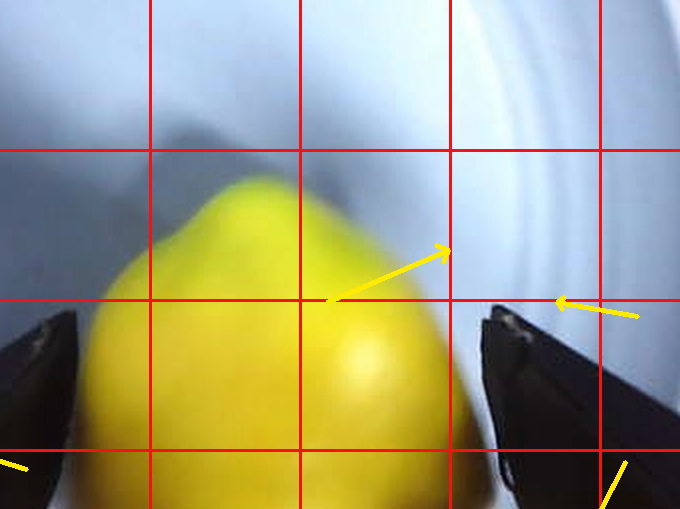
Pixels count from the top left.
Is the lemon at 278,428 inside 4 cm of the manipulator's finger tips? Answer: Yes
